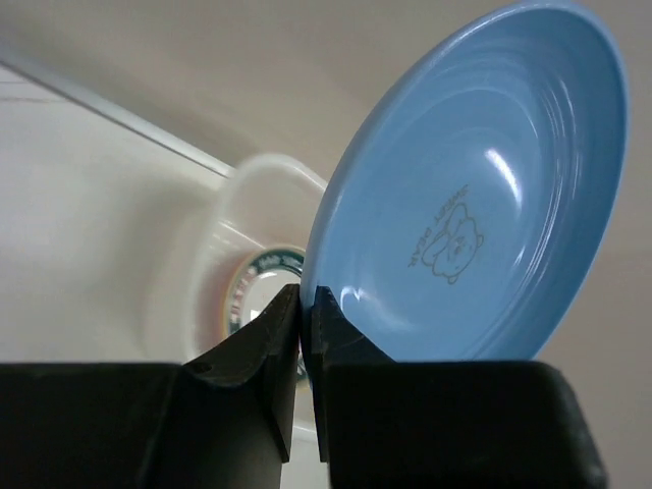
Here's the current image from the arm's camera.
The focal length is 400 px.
Query: checking depth order, the point at 161,238 or the point at 496,299 nearer the camera?
Result: the point at 496,299
Query: Next: the point at 288,174 or the point at 221,254, which is closer to the camera?
Result: the point at 288,174
Query: From where this photo was taken, how far away is the point at 211,270?
Result: 519 millimetres
Query: What is the depth value of the point at 441,199?
Result: 179 millimetres
Query: Estimate the distance that separates the point at 288,174 and the point at 211,270.
Result: 167 millimetres
